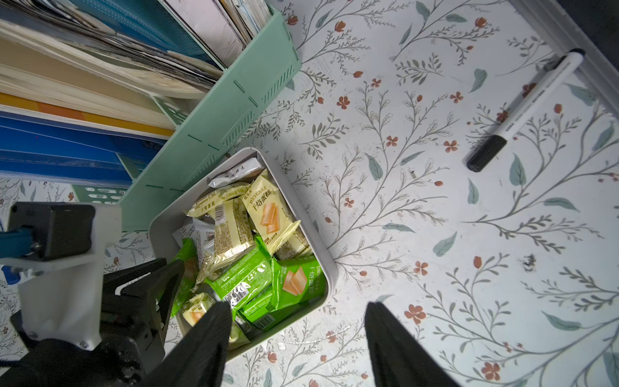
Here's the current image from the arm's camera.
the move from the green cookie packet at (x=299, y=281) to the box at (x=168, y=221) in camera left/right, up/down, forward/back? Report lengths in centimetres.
18.2 centimetres left, 5.4 centimetres up and 6.1 centimetres forward
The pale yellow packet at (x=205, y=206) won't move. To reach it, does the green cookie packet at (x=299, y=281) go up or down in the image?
Up
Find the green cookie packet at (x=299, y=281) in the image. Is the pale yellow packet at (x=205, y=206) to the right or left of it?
Left
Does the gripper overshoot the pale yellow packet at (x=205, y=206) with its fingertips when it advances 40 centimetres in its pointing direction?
Yes
